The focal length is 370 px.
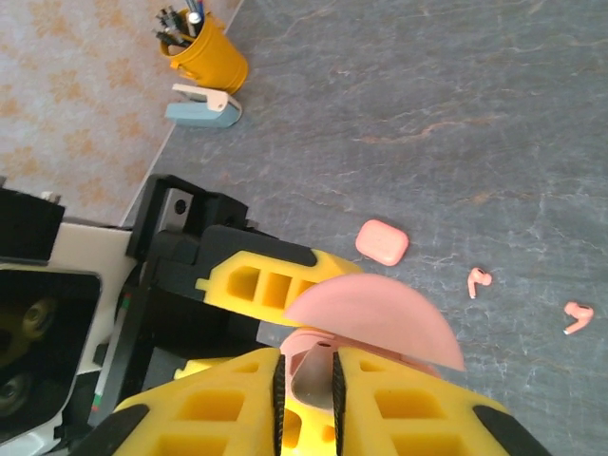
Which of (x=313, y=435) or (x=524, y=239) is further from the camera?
(x=524, y=239)

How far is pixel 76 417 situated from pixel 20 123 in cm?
44.2

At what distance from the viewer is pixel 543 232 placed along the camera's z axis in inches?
15.25

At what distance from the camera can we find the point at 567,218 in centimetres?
38.2

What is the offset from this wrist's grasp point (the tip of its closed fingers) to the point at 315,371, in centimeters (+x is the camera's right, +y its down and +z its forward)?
(0.2, 0.4, 0.5)

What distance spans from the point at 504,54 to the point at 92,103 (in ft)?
2.110

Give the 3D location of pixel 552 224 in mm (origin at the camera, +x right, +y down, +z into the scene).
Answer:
(257, 0, 386)

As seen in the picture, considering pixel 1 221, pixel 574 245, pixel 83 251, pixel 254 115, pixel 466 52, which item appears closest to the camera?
pixel 1 221

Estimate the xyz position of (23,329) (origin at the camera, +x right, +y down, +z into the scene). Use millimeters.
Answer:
(-78, 29, 101)

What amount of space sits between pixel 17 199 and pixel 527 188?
1.466ft

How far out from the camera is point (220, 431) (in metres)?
0.057

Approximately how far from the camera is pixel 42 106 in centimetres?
57.9

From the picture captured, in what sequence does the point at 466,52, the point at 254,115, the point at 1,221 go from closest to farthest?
the point at 1,221
the point at 466,52
the point at 254,115

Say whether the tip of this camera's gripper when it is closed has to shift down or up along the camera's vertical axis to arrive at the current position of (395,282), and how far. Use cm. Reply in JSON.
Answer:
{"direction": "up", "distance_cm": 2.1}

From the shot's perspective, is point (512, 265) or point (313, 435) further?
point (512, 265)

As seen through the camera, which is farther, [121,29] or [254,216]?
[121,29]

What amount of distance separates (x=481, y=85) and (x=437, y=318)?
46.0cm

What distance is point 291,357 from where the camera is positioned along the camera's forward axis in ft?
0.347

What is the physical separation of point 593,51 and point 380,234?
1.040 ft

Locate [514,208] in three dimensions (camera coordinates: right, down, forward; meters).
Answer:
(0.227, -0.018, 0.406)

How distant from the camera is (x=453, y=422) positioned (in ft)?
0.194

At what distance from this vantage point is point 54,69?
0.574m

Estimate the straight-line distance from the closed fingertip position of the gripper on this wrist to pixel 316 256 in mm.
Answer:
35

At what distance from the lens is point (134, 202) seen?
0.704 meters

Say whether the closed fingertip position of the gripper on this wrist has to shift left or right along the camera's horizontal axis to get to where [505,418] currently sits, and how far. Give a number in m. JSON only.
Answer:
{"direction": "right", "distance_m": 0.032}

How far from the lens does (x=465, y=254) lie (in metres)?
0.414

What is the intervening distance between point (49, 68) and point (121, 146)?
0.552 ft
